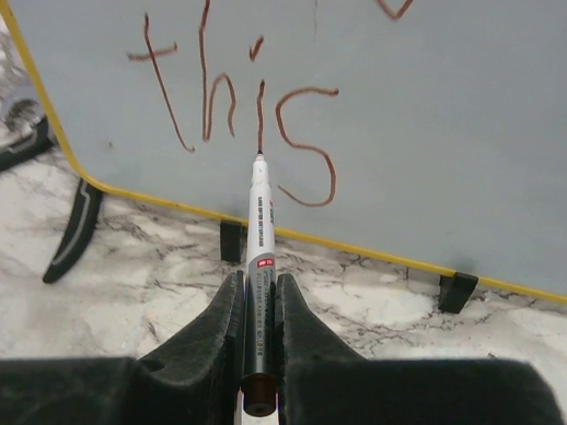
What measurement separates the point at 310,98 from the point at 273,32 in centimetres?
3.2

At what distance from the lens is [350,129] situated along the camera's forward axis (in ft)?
0.646

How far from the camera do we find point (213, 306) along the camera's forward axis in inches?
4.41

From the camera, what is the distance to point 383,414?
31 millimetres

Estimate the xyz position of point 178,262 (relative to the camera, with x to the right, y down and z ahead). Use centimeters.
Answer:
(-7.0, 3.4, 28.6)

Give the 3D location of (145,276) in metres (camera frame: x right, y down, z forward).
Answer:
(-0.092, 0.043, 0.282)

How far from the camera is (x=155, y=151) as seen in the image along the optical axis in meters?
0.255

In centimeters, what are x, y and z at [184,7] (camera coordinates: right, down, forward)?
(-4.2, -8.8, 18.5)

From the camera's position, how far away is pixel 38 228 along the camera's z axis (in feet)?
0.989

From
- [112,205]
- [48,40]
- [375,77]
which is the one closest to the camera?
[375,77]

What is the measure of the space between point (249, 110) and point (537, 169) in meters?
0.133

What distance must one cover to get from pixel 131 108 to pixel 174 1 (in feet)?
0.236

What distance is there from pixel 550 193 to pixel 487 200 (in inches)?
1.02

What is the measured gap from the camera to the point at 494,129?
173mm

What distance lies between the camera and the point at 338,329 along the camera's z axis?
26.2 cm

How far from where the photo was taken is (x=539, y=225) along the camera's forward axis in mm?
208

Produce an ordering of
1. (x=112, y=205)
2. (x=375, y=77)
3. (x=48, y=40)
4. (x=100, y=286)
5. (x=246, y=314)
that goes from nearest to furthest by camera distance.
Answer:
(x=246, y=314), (x=375, y=77), (x=48, y=40), (x=100, y=286), (x=112, y=205)

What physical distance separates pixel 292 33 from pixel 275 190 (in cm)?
9.2

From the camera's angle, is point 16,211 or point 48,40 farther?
point 16,211

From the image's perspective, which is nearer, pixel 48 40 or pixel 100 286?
pixel 48 40

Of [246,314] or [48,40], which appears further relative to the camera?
[48,40]

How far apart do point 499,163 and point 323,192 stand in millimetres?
88

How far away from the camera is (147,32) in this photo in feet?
0.658
